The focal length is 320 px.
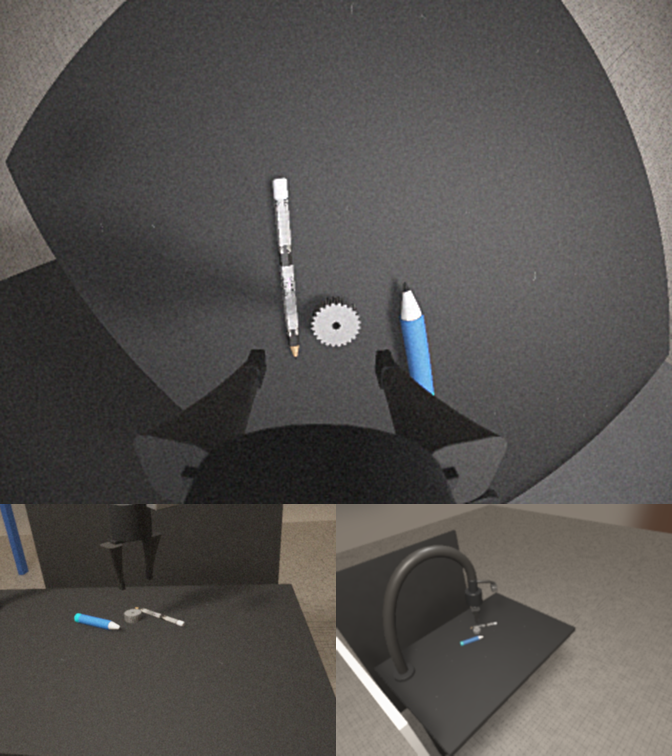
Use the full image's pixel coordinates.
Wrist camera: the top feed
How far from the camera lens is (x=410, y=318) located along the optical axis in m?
0.231

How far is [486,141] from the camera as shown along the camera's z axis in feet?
0.718

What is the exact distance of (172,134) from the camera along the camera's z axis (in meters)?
0.206

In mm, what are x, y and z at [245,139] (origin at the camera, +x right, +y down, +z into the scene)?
(-65, -81, 211)

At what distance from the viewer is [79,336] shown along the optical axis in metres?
0.479

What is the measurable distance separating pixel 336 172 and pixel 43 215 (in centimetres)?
28.4

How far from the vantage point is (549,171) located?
0.742 ft

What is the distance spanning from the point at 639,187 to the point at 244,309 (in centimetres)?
43.1

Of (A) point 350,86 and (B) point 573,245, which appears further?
(B) point 573,245

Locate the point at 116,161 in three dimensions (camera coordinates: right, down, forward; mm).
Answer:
(-178, -73, 207)

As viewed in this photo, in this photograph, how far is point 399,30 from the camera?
0.643 ft

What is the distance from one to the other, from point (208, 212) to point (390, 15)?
0.208m

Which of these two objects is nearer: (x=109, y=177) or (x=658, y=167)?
(x=109, y=177)

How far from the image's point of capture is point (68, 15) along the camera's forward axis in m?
0.732

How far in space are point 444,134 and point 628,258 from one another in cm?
27.2

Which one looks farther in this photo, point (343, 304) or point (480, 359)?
point (480, 359)

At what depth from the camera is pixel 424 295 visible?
0.804 feet

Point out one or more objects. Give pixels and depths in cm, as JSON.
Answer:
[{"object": "gear", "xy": [336, 314], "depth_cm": 22.9}, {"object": "pencil", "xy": [285, 263], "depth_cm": 22.5}, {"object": "marker", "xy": [416, 339], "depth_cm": 23.3}]
